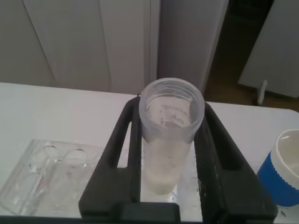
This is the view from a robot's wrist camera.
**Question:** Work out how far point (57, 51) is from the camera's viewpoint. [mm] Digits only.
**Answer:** 1221

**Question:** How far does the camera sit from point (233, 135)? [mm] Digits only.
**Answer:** 344

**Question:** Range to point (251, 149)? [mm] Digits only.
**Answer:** 326

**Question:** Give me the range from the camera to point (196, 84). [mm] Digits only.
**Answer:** 1079

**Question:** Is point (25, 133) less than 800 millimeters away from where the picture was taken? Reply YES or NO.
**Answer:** YES.

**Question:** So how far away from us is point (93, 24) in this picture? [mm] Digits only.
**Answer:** 1060

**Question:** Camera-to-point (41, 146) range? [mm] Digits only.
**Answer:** 284

